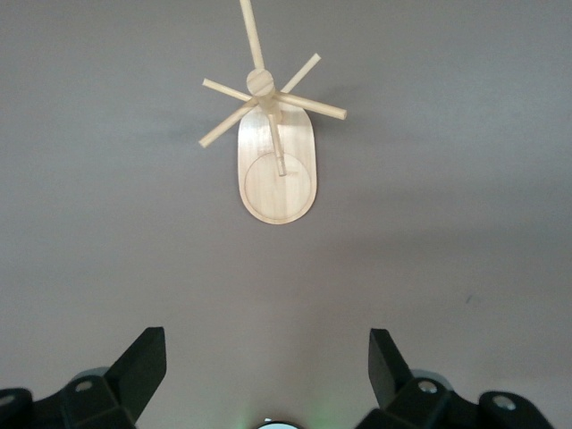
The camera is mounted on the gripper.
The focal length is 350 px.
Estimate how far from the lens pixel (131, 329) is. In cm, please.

68

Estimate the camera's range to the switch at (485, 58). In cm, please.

switch not found

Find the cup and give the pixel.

cup not visible

